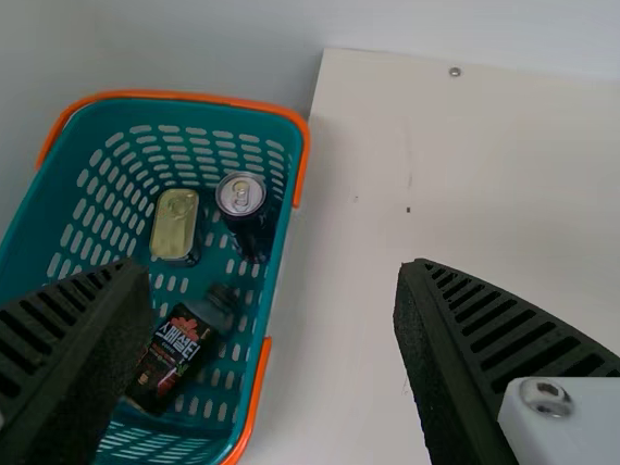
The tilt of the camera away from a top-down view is 23 deg.
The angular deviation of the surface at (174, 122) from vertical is 9 deg.
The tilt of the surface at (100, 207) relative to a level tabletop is 83 deg.
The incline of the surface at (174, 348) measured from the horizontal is 3 deg.
